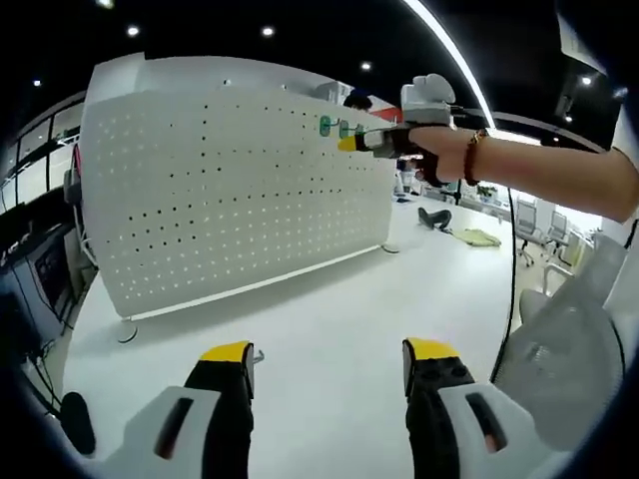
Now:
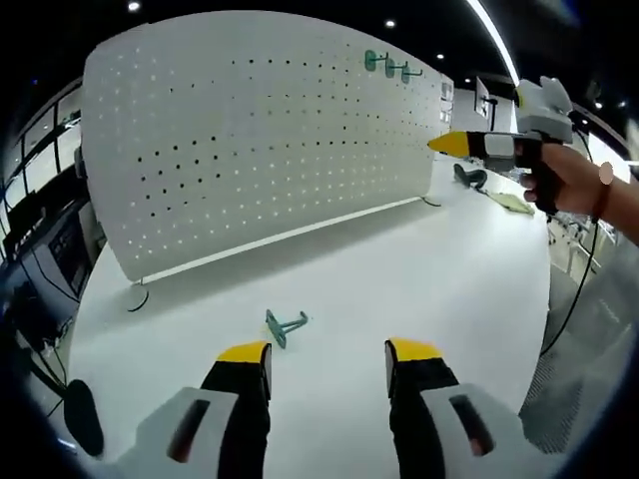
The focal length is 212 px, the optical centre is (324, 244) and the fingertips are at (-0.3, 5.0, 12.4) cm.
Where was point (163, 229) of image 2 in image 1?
[149, 277]
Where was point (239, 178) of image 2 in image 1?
[212, 239]
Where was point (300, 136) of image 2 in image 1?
[263, 202]
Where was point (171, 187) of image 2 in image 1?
[156, 243]
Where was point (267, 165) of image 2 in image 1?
[235, 228]
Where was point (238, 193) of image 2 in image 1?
[210, 251]
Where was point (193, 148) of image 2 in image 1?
[174, 213]
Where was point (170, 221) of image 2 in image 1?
[155, 271]
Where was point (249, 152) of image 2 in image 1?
[220, 218]
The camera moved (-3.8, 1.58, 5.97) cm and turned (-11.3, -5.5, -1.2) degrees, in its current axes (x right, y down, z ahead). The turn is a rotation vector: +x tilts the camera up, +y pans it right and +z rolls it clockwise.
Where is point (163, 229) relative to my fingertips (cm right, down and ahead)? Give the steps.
Match in image 1: (149, 277)
Lens distortion: too large to triangulate
Depth by eye ≈ 23.2 cm
Right of the camera ≈ -22.6 cm
Down from the camera ≈ -2.1 cm
Offset = (right, down, depth) − fingertips = (-22.6, -2.1, 23.2) − (-0.3, 5.0, 12.4) = (-22.3, -7.1, 10.8) cm
Is that point where the fingertips would close? no
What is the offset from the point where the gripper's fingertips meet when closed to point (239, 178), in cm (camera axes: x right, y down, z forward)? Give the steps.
Match in image 1: (212, 239)
Lens distortion: too large to triangulate
Depth by eye ≈ 26.6 cm
Right of the camera ≈ -11.9 cm
Down from the camera ≈ -9.1 cm
Offset = (right, down, depth) − fingertips = (-11.9, -9.1, 26.6) − (-0.3, 5.0, 12.4) = (-11.6, -14.1, 14.2) cm
Is that point where the fingertips would close? no
